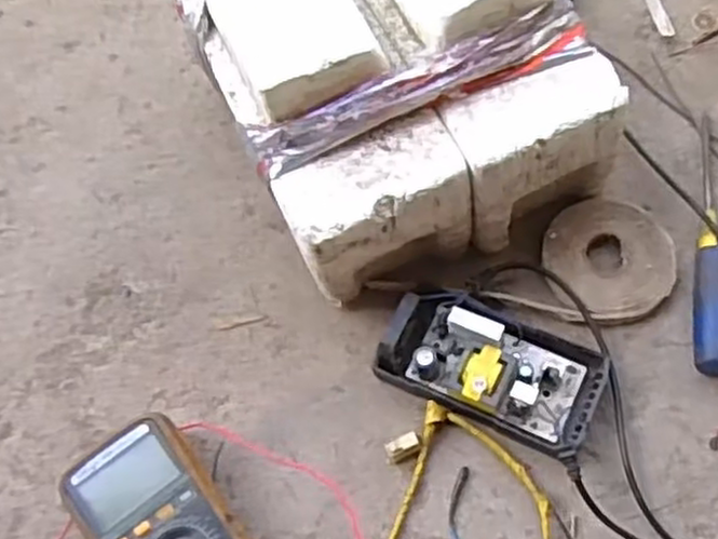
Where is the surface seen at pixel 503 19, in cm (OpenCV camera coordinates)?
(10.5, -17.8, 56.8)

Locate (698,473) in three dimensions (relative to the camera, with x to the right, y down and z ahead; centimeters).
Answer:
(26.0, 15.6, 58.3)

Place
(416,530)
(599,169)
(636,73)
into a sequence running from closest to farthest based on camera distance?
1. (416,530)
2. (599,169)
3. (636,73)

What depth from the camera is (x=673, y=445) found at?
0.596m

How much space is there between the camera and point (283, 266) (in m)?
0.689

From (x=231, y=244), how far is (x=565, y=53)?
1.054 feet

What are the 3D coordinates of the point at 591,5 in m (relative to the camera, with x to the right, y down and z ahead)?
(0.232, -0.261, 0.779)

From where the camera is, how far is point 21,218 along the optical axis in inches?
29.28

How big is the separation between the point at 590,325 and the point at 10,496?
18.53 inches

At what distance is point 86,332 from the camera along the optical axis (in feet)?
2.249

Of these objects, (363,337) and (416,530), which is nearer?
(416,530)

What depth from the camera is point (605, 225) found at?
0.665 metres

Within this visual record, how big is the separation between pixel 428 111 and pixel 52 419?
0.382 metres

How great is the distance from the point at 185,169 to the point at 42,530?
0.328 m

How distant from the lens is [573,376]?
0.610m

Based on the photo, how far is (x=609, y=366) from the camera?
60.3 centimetres

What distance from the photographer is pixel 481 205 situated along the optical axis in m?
0.599

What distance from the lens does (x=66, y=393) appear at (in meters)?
0.661

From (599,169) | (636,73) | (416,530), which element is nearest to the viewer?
(416,530)

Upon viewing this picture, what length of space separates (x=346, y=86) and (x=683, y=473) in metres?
0.382

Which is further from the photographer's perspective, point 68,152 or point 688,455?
point 68,152

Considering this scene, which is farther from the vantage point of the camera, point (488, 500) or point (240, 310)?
point (240, 310)

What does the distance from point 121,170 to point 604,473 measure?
0.500 m
